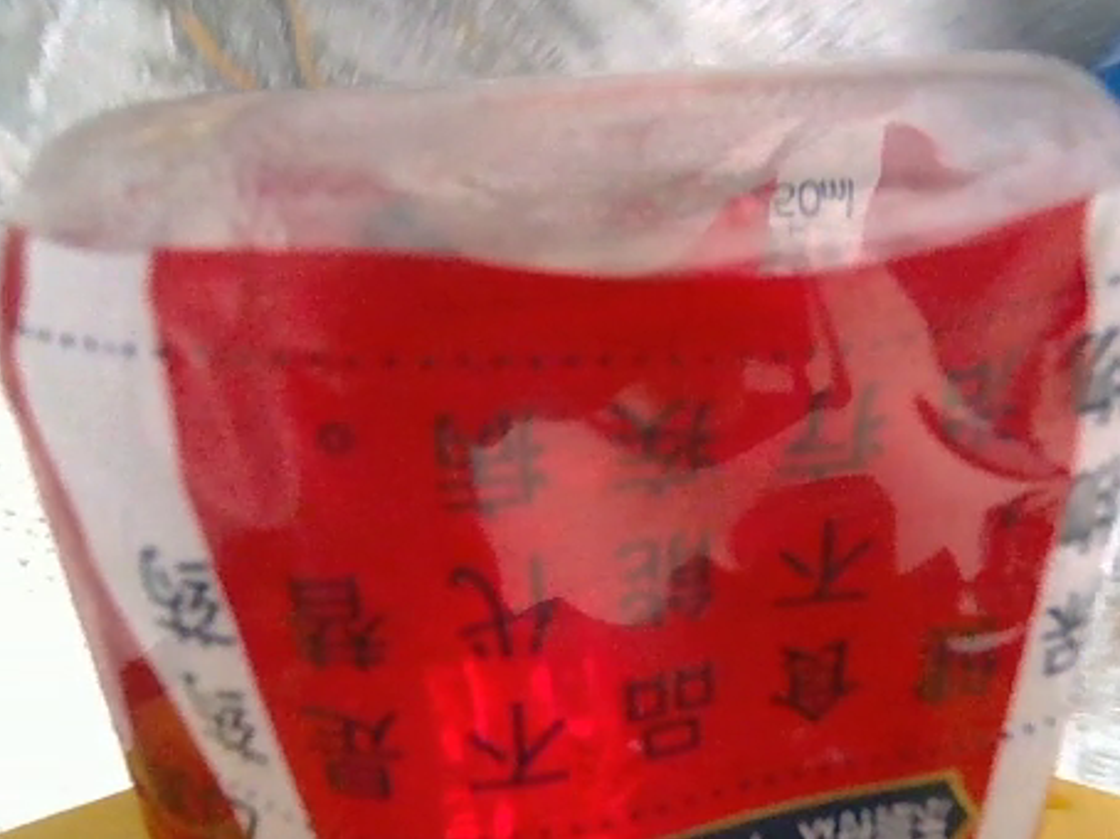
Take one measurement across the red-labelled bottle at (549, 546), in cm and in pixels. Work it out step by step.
Real span ≈ 6.2 cm
Edges: (60, 546), (1106, 546)
Apparent span = 1106 - 60 = 1046 px
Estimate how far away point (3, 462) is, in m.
0.13
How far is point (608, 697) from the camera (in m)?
0.05
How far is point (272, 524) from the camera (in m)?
0.05
